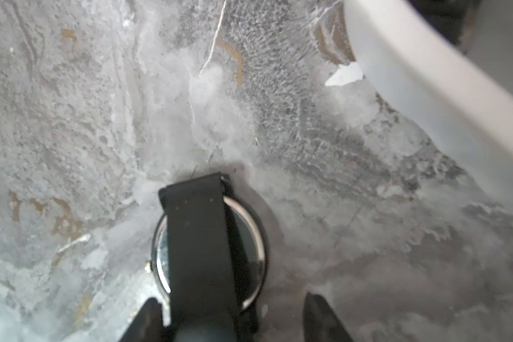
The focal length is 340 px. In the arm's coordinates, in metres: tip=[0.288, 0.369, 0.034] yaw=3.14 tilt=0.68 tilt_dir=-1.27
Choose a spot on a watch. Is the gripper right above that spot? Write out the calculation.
Watch: at (208, 244)
Going straight down, the gripper lands at: (239, 316)
Offset right in the picture ≈ -0.010 m
Offset up in the picture ≈ 0.018 m
Picture right, in the arm's axes = (cos(yaw), sin(yaw)) = (cos(3.14), sin(3.14)) = (-1.000, 0.002)
Picture up, in the arm's axes = (-sin(yaw), cos(yaw)) = (-0.002, -1.000)
Move = offset right * picture right + offset up * picture up = -0.010 * (-1.000, 0.002) + 0.018 * (-0.002, -1.000) = (0.010, -0.018) m
New position = tip + move = (0.288, 0.369) + (0.010, -0.018) = (0.298, 0.351) m
Length of the move = sqrt(0.010^2 + (-0.018)^2) = 0.021 m
Lined up (within 0.02 m)? 0.021 >= 0.02, so no
